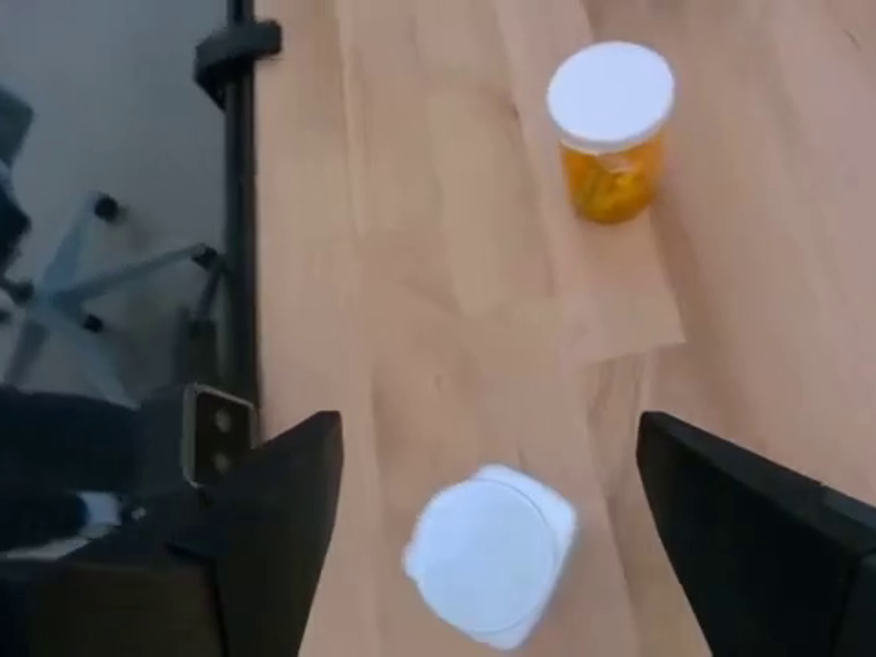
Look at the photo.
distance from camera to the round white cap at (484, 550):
15.7 centimeters.
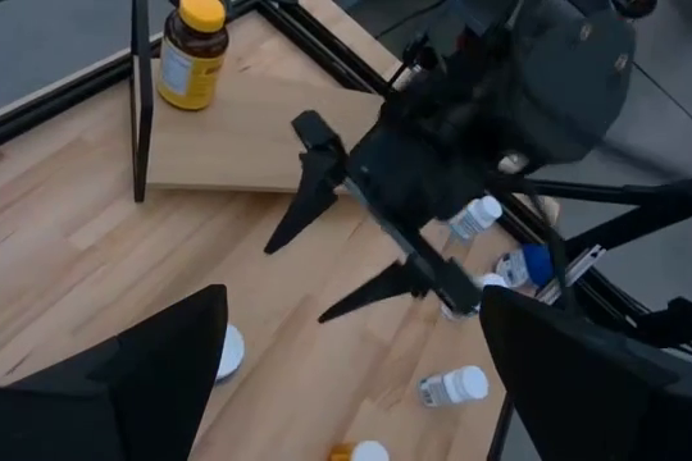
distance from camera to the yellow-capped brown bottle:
45.6 centimeters.
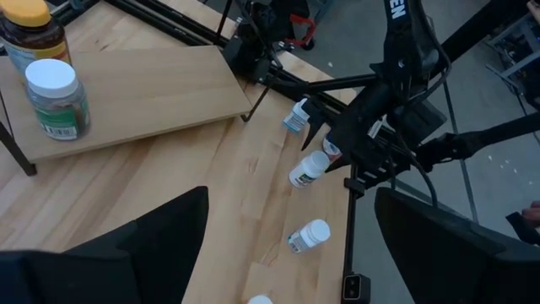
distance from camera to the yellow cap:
34.9 centimeters.
